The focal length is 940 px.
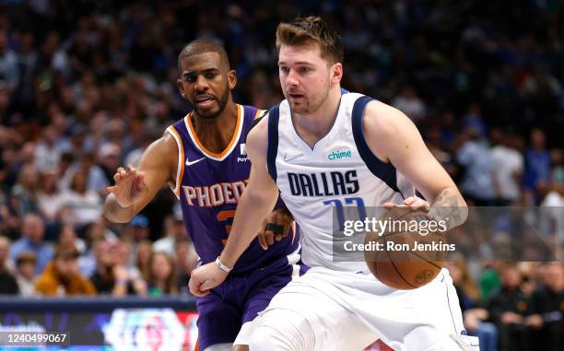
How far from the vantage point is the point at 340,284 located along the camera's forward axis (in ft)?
15.4

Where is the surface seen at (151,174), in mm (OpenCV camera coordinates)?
(-773, -5, 5562)

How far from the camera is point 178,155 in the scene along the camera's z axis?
5637mm

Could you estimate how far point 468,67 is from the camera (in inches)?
679

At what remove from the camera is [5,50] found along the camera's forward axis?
45.3 feet

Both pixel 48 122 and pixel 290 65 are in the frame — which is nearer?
pixel 290 65

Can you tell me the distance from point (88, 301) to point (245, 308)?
134 inches

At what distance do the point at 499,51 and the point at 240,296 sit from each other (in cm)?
1367

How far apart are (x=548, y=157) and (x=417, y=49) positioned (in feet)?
11.6

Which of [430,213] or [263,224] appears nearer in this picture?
[430,213]

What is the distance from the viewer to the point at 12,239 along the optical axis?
10430 mm

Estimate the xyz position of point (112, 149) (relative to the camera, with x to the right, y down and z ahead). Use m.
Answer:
(-2.12, -0.32, 11.75)

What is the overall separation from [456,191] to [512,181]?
34.8ft

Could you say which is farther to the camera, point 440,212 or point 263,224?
point 263,224

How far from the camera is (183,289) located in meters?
9.91

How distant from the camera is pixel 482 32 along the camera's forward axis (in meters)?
18.4

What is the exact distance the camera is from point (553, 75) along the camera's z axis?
17594 millimetres

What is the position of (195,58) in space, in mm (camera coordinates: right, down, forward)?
(-506, -687, 5508)

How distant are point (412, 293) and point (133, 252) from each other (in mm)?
6584

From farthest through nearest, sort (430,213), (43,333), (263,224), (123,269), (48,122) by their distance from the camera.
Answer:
1. (48,122)
2. (123,269)
3. (43,333)
4. (263,224)
5. (430,213)

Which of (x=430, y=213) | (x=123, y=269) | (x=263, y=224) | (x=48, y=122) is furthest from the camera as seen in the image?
(x=48, y=122)

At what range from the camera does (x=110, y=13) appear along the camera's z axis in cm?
1554

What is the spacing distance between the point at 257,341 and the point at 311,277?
507 mm
